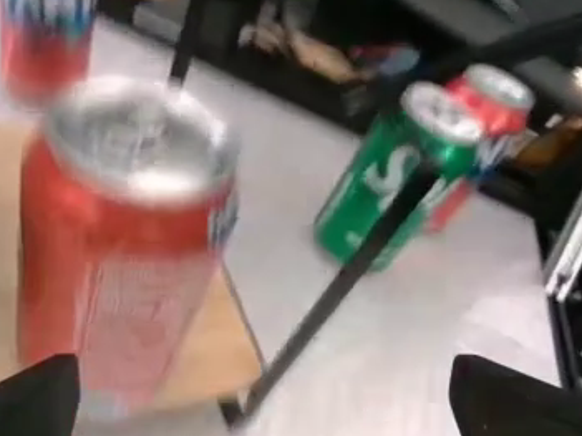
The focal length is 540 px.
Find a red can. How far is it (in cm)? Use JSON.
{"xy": [121, 234], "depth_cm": 13.8}
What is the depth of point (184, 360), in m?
0.248
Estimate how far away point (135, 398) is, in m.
0.205
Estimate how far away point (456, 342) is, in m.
0.381
